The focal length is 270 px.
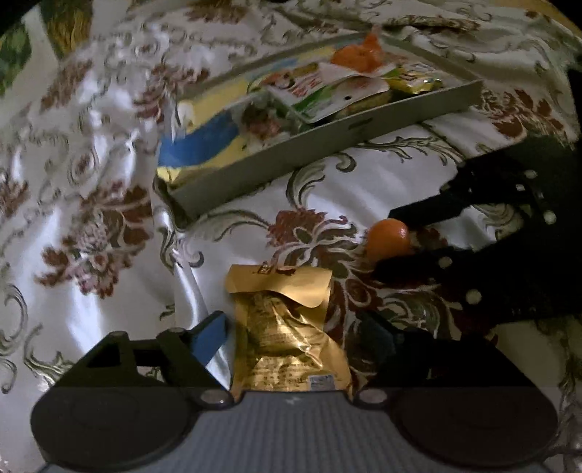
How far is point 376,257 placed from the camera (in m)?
0.163

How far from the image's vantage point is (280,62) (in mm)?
352

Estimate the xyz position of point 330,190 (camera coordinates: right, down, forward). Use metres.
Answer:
(0.028, -0.048, 0.206)

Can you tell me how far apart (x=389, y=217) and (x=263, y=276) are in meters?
0.094

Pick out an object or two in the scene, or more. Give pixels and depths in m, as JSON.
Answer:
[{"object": "gold foil snack packet", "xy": [287, 328], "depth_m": 0.140}, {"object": "tray", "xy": [320, 140], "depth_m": 0.210}]

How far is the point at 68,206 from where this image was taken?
0.858ft

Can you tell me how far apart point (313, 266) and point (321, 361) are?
67mm

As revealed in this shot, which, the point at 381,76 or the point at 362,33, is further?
the point at 362,33

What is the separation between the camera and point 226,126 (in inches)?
11.68

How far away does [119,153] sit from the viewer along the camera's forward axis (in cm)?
30.3

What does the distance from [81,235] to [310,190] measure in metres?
0.221

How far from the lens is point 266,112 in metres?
0.262

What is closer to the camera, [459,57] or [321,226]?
[321,226]

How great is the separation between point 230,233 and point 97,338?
127 millimetres

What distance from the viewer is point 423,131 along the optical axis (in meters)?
0.224

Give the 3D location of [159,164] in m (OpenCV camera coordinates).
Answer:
(-0.124, -0.081, 0.216)

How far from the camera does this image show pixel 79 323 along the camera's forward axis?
0.475 feet

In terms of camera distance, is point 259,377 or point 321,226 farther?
point 321,226
